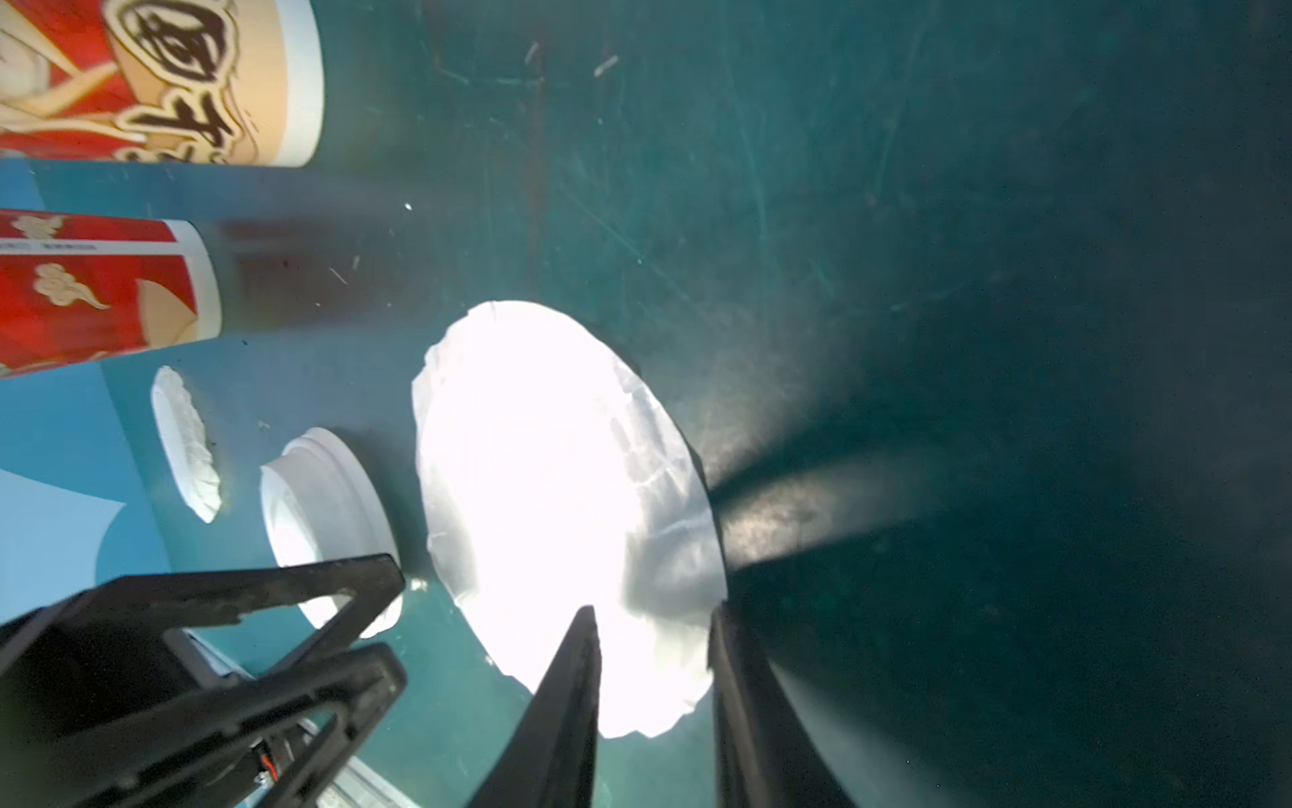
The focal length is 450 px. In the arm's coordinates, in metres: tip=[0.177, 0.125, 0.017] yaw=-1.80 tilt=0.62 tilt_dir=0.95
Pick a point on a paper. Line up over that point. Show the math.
Paper: at (562, 489)
Going straight down, the gripper lands at: (675, 606)
Error right in the image ≈ -0.033 m
Error up in the image ≈ 0.019 m
Image right, in the arm's axes = (cos(yaw), sin(yaw)) = (cos(-1.80), sin(-1.80)) = (-0.227, -0.974)
Image up, in the arm's axes = (-sin(yaw), cos(yaw)) = (0.974, -0.227)
Move = error right × image right + error up × image up = -0.033 × (-0.227, -0.974) + 0.019 × (0.974, -0.227) = (0.026, 0.028) m
Goal = tip + move = (0.177, 0.125) + (0.026, 0.028) = (0.203, 0.153) m
Length of the move = √(0.026² + 0.028²) = 0.038 m
Lined up before moving (within 0.02 m)? 0.038 ≥ 0.02, so no
